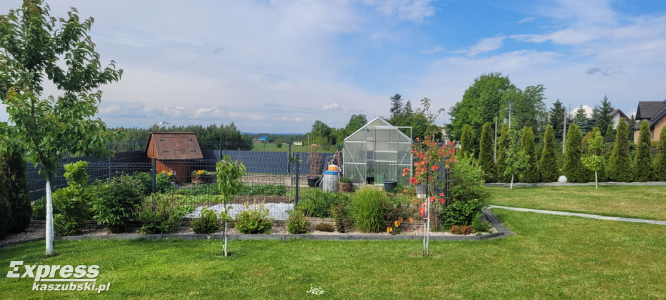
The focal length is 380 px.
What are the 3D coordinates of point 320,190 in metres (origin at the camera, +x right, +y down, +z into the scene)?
(-0.31, 0.99, 9.26)

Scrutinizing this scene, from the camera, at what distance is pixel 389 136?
16828 mm

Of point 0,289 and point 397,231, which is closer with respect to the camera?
point 0,289

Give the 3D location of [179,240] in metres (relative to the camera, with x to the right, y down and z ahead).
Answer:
(-2.99, 1.76, 7.46)

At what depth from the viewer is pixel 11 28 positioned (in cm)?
589

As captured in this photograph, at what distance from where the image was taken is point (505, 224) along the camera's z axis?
28.6 ft

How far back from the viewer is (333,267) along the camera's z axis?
18.8 feet

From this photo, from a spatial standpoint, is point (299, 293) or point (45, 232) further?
point (45, 232)

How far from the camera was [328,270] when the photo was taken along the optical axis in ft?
18.4

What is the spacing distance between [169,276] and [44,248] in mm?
3240

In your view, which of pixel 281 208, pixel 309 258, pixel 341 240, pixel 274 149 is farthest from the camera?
pixel 274 149

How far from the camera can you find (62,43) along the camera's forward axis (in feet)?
21.1

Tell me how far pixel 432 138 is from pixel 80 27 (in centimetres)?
648

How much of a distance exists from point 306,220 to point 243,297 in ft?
11.1

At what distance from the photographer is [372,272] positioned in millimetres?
5547

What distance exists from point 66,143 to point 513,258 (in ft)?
24.6

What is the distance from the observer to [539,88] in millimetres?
50438

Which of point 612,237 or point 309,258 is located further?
point 612,237

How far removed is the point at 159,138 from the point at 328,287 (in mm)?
15389

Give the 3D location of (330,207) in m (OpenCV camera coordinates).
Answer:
(-0.07, 1.32, 8.69)

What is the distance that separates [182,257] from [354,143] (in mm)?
11534

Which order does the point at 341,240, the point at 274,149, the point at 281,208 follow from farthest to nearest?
the point at 274,149, the point at 281,208, the point at 341,240

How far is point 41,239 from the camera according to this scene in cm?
746
